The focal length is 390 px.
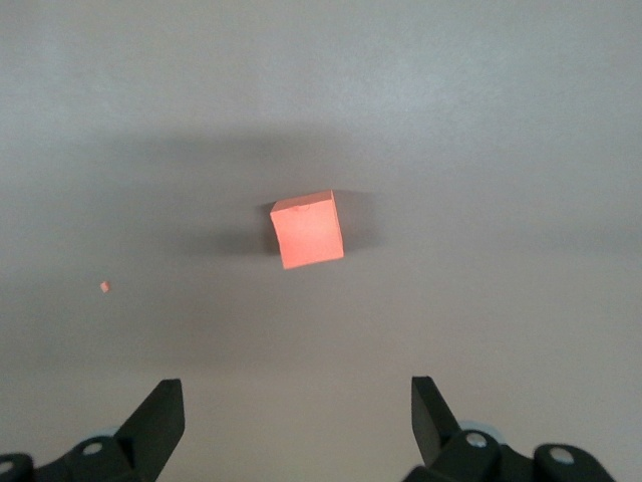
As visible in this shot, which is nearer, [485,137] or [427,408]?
[427,408]

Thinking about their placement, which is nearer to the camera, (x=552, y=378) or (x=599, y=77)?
(x=599, y=77)

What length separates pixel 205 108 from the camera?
15.92 inches

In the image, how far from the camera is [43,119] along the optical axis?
1.362 ft

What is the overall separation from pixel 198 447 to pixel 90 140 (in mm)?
426

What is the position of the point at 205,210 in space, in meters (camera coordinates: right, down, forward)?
(-0.134, -0.036, 0.438)

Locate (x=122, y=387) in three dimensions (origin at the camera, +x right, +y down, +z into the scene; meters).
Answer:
(-0.270, 0.194, 0.518)

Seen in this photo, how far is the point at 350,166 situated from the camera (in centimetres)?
41.6

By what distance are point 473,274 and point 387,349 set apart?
0.139m

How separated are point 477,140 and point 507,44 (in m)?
0.092

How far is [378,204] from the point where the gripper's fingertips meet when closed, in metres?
0.292

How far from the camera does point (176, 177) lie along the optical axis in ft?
1.404

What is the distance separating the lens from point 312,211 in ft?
1.217

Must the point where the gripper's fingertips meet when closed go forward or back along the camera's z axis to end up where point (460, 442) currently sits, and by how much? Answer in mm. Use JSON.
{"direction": "back", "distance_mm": 59}

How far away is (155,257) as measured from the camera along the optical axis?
0.458 m

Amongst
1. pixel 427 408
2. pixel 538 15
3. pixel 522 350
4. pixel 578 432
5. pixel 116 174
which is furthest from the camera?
pixel 578 432

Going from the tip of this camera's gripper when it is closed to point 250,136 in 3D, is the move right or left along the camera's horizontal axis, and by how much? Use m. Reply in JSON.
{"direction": "left", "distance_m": 0.067}

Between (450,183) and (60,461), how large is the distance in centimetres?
39.6

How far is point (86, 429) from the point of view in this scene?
1.778 ft

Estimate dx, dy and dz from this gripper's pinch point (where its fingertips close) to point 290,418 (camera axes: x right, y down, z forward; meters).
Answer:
(-0.034, 0.177, 0.357)

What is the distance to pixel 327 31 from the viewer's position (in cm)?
37.7

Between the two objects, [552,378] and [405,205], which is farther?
[552,378]

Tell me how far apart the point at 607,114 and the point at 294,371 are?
451 mm

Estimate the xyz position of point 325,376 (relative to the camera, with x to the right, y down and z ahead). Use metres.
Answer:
(0.002, 0.171, 0.497)

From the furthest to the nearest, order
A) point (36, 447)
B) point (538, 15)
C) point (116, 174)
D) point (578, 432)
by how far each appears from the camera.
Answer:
point (36, 447)
point (578, 432)
point (116, 174)
point (538, 15)

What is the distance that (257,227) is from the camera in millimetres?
442

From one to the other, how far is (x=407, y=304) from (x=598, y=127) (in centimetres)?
27.2
